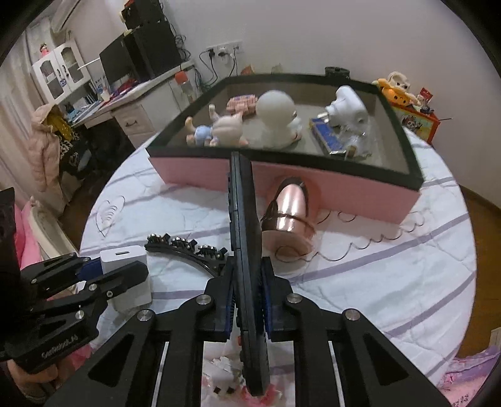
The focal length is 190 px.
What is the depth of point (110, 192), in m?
0.26
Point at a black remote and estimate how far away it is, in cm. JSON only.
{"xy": [243, 219], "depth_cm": 10.0}
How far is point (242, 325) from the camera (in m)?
0.07
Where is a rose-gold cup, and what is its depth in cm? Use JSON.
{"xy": [290, 219], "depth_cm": 13.6}
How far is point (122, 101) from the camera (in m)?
0.76
